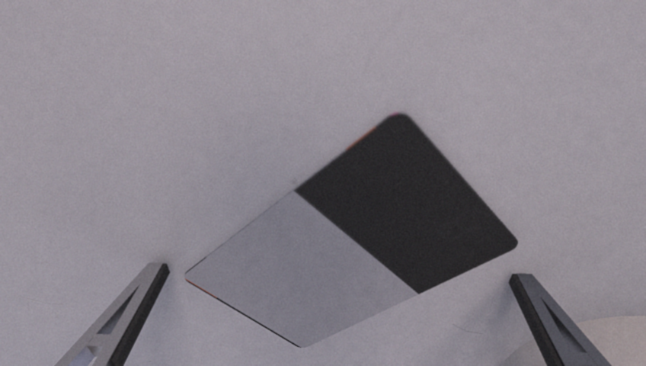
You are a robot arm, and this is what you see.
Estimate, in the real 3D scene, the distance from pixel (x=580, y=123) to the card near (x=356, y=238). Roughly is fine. 58 millimeters
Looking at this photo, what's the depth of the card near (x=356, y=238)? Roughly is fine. 98 millimeters
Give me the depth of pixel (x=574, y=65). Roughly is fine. 68 millimeters
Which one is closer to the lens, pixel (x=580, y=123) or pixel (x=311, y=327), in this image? pixel (x=580, y=123)
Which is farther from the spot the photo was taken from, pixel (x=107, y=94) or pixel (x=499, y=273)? pixel (x=499, y=273)
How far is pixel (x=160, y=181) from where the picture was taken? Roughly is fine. 91 millimeters
